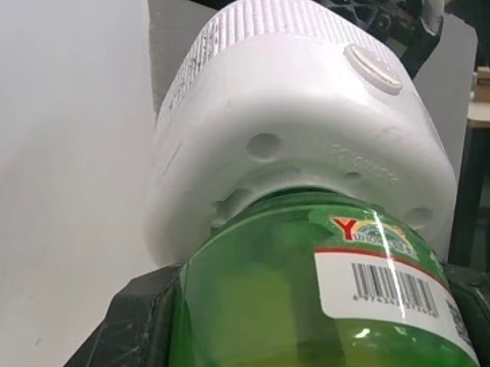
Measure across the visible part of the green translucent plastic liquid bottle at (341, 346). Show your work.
Real size ≈ 3.8 cm
Edge pixels: (172, 346), (469, 346)
Apparent size = 469 - 172 = 297 px
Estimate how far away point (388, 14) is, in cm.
17.2
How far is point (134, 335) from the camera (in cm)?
7.0
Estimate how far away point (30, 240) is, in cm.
36.6
